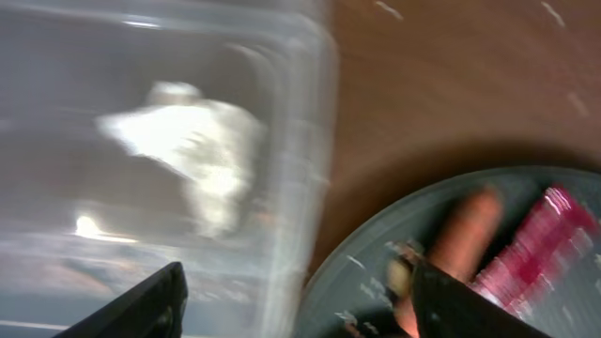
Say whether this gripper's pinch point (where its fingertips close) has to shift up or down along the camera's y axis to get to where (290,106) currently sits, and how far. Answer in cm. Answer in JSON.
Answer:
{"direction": "up", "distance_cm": 7.9}

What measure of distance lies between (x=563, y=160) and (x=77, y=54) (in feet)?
1.22

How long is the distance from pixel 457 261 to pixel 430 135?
0.10 meters

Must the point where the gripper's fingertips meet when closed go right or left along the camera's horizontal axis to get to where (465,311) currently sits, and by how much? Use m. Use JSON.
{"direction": "right", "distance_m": 0.037}

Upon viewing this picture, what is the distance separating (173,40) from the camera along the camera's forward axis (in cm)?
21.4

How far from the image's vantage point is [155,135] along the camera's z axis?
0.23 m

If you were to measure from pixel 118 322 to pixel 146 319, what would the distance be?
0.040ft

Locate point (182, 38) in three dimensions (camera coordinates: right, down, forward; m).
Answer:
(-0.084, -0.093, 0.214)

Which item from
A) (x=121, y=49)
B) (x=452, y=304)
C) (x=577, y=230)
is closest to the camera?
(x=452, y=304)

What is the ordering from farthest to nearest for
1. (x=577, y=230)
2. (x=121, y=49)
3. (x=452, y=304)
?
(x=577, y=230), (x=121, y=49), (x=452, y=304)

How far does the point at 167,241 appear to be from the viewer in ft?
0.80

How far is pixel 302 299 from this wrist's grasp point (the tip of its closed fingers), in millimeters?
172

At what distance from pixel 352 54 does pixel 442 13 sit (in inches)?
2.77

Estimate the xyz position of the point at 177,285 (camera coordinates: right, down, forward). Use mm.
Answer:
(-37, 35, 91)

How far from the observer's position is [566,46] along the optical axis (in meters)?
0.22

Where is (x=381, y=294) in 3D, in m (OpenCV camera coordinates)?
(0.066, 0.102, 0.248)

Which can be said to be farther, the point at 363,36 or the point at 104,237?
the point at 104,237

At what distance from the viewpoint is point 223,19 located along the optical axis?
211 millimetres

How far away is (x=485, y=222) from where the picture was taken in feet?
0.74

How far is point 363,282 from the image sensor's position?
0.25 m

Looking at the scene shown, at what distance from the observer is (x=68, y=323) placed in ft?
0.84

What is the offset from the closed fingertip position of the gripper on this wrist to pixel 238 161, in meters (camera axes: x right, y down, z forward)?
(-0.047, -0.040, 0.135)

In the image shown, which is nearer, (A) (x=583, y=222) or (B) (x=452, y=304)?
(B) (x=452, y=304)

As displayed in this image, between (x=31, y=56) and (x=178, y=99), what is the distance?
0.352 ft

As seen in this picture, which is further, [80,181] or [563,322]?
[563,322]

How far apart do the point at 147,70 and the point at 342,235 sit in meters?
0.19

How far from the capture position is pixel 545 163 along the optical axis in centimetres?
23.5
